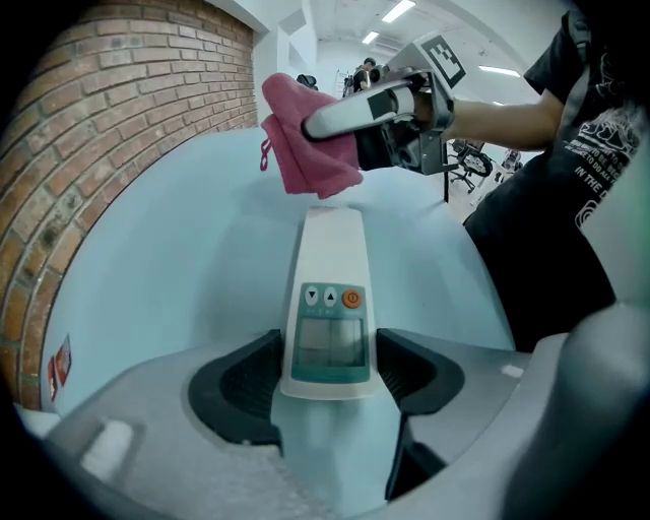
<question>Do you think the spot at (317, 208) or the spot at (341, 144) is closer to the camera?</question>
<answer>It's the spot at (341, 144).</answer>
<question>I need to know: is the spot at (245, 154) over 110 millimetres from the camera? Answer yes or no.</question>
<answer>Yes.</answer>
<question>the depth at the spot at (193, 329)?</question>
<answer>Estimated at 91 millimetres.</answer>
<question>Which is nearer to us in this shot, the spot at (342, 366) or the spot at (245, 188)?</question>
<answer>The spot at (342, 366) is the nearer one.</answer>
